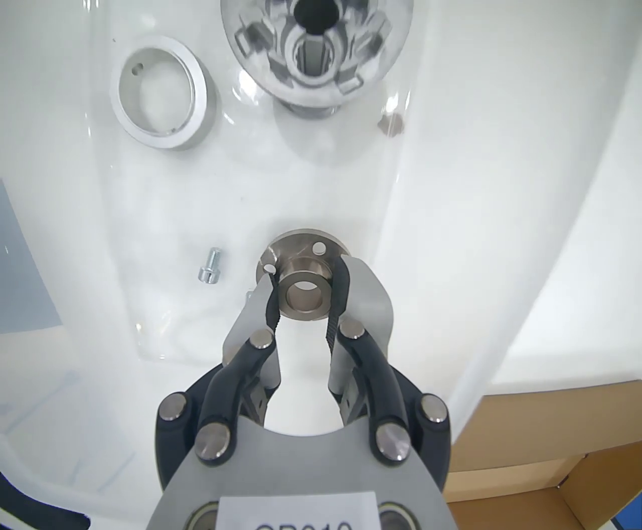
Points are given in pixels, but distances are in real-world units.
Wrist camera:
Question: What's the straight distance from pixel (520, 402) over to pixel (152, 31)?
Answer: About 37.3 centimeters.

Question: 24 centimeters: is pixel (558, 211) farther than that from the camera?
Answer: No.

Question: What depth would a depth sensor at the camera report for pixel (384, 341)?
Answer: About 9.2 centimeters.

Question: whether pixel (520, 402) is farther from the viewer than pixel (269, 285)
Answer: Yes.

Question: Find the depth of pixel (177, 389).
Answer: About 20.3 centimeters.

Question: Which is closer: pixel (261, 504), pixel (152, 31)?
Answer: Pixel (261, 504).

